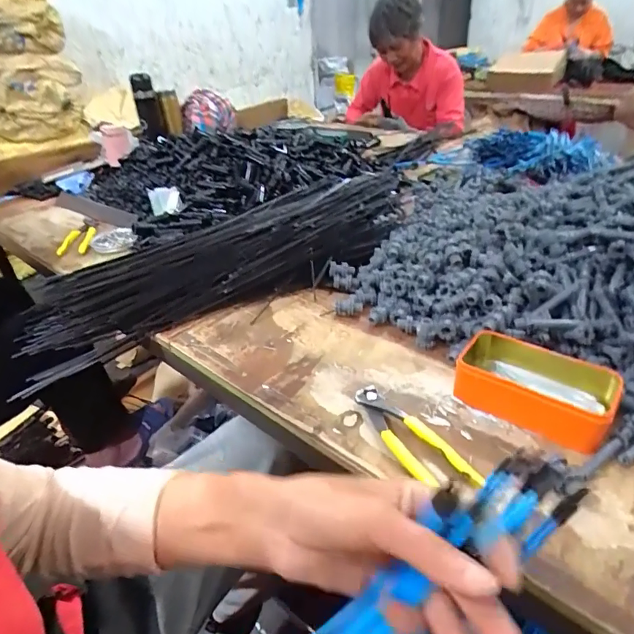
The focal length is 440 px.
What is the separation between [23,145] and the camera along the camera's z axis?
1830 mm

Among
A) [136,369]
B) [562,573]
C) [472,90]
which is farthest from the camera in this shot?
[472,90]

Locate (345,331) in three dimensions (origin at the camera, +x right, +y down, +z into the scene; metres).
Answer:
(0.039, 0.020, 0.599)

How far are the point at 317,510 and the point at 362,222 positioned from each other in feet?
1.817

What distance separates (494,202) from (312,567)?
0.624 m

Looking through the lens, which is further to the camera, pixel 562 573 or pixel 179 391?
pixel 179 391

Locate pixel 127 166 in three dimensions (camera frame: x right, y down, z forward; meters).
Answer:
(-0.491, -0.389, 1.153)

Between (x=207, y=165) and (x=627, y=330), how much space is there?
0.887 m

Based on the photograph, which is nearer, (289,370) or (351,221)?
(289,370)

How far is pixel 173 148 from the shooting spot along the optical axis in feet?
3.658

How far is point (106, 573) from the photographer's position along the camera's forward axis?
33.0cm

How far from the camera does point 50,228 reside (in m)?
0.963

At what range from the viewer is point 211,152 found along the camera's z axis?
108.3cm

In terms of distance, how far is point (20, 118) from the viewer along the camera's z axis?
1.802 metres

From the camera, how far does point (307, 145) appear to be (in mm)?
1171

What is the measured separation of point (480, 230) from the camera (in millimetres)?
626

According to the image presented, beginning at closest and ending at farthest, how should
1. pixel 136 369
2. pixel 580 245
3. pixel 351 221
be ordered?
pixel 580 245, pixel 351 221, pixel 136 369

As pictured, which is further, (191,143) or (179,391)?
(179,391)

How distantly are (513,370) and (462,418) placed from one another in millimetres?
93

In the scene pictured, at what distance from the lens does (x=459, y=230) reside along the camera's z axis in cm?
62.6

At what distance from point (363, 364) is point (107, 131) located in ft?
3.588

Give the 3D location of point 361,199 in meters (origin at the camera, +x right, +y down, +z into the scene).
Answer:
(0.077, -0.201, 0.762)

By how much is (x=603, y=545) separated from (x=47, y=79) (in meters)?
2.344
